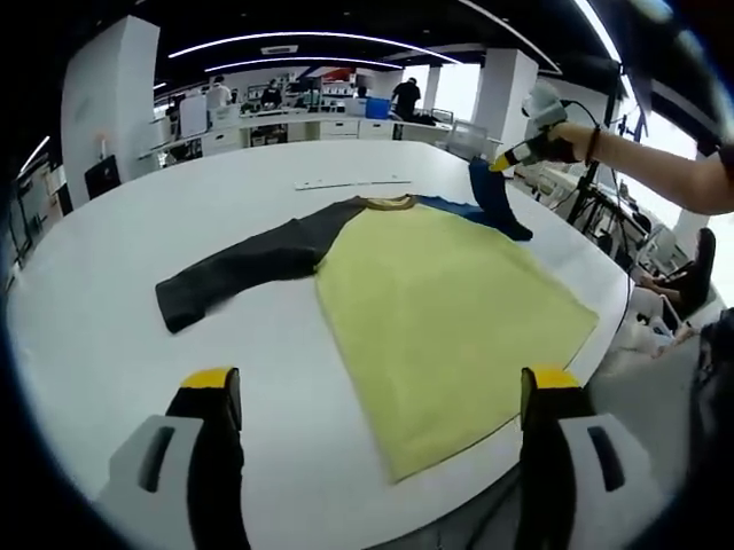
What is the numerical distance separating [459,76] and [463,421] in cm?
659.9

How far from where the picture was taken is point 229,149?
1722 mm

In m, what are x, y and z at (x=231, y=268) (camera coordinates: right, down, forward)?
(-0.177, 0.000, 0.255)

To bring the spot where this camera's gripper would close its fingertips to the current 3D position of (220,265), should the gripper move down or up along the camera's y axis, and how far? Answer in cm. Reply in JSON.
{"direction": "up", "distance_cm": 5.5}

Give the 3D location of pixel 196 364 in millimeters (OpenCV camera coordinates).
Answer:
(-172, 92, 169)

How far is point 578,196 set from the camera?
0.704m

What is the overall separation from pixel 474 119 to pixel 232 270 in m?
5.201

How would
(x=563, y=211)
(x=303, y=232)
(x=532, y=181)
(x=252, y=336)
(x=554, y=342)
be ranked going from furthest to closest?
(x=532, y=181)
(x=563, y=211)
(x=303, y=232)
(x=554, y=342)
(x=252, y=336)

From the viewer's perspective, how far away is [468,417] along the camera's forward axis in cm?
16.7

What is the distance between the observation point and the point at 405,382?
19.3 cm

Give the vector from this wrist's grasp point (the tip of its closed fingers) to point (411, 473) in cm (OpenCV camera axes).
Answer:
(2.7, 10.1, 0.5)

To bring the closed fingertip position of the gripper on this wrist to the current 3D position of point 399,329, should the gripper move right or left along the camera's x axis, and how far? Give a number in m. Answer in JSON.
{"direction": "right", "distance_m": 0.025}

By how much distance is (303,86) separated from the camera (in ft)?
14.447

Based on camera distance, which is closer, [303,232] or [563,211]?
[303,232]

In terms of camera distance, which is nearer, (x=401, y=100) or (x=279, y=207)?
(x=279, y=207)

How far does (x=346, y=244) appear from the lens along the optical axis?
339mm

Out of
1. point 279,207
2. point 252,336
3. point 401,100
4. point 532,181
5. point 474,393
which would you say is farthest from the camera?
point 401,100

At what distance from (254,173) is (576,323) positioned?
783mm

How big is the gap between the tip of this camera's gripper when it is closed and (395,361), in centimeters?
9.3

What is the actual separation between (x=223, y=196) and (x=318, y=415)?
0.501m

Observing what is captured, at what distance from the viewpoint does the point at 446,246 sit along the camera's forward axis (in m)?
0.362

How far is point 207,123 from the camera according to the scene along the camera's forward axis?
150.5cm

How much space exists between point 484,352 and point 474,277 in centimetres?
12.0

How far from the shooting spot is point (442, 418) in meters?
0.166

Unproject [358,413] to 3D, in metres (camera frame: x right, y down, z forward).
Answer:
(-0.015, 0.115, 0.167)

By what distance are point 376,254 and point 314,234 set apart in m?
0.100

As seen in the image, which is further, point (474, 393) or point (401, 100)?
point (401, 100)
